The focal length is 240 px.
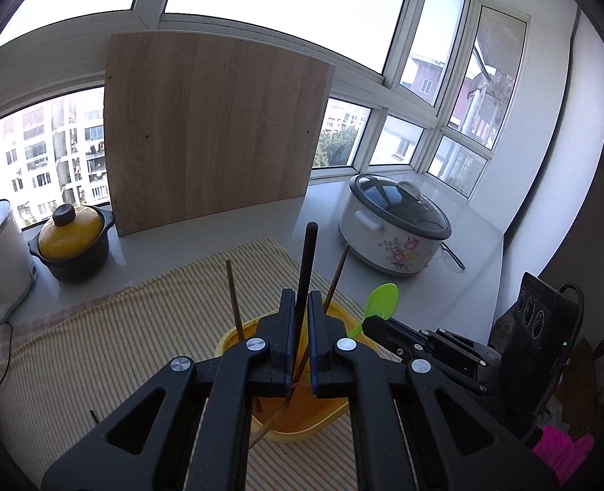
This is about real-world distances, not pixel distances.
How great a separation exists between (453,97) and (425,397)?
5.444 ft

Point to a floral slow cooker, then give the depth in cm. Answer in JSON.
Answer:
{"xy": [397, 228], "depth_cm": 44.5}

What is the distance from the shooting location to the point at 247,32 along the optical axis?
37.3 cm

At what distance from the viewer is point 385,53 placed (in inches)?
27.33

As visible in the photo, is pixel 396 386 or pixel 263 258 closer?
pixel 396 386

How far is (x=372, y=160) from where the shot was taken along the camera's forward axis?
3.671ft

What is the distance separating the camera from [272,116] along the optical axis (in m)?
0.50

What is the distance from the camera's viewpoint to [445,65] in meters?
0.94

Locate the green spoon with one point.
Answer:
[381,300]

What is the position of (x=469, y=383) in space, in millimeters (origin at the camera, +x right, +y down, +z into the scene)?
(103, 86, 103)

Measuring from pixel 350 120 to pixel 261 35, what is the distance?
0.52 m

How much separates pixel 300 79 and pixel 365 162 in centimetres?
59.9

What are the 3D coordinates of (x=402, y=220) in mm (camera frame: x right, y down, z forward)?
(199, -49, 449)

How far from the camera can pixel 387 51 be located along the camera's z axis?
0.69 metres

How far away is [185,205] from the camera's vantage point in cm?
48.6

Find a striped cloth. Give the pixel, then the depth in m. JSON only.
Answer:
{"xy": [123, 341], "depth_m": 0.257}

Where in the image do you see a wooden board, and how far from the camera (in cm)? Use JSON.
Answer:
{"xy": [213, 137], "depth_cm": 43.7}

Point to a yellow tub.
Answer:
[299,430]

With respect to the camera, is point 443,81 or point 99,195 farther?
point 443,81

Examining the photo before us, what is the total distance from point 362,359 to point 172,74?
1.551 ft

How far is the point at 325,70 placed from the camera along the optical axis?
1.657 feet

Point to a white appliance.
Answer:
[1,259]
